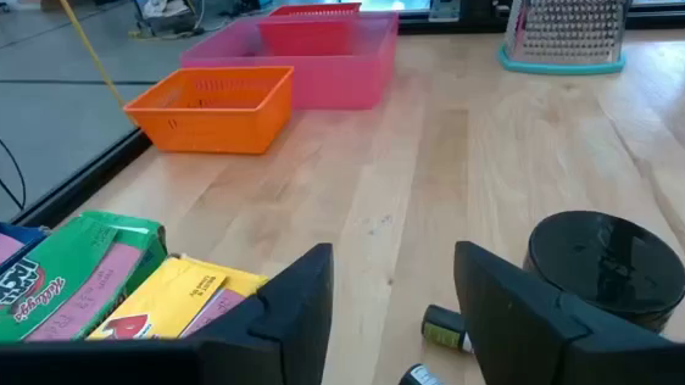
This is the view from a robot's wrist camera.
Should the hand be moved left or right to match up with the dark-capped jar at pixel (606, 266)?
right

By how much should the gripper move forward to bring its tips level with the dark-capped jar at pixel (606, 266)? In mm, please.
24 millimetres or so.

